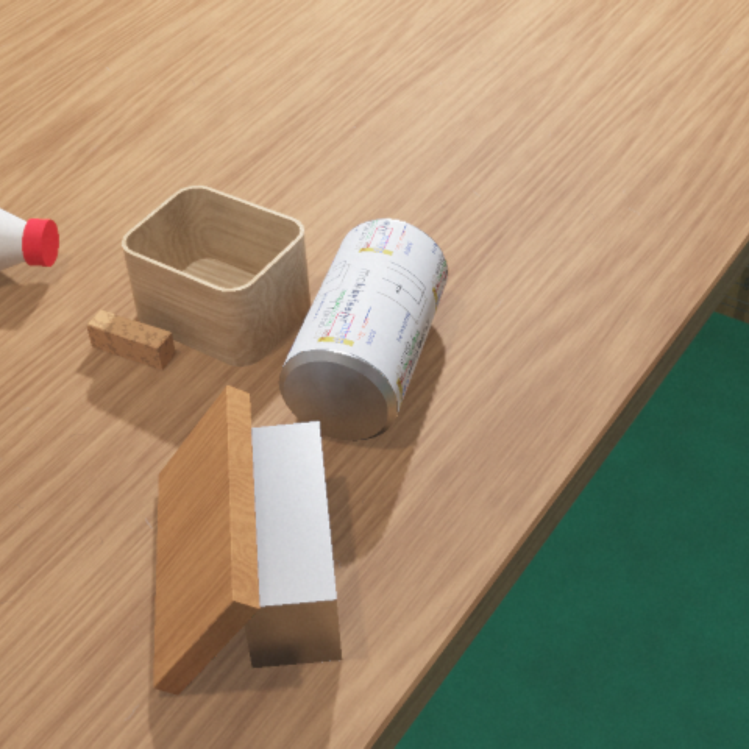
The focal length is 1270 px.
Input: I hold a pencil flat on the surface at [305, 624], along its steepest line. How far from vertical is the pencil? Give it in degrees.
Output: 0°.
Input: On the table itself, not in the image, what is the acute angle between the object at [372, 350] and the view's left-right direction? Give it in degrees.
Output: 74°.
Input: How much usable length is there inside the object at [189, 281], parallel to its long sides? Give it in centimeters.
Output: 8.9 centimetres.
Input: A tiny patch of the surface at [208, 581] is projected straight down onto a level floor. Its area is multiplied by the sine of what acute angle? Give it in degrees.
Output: 36°.
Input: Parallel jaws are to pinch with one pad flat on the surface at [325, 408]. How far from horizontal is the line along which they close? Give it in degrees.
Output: 0°.
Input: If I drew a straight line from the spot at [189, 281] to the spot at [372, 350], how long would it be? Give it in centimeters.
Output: 12.4 centimetres.
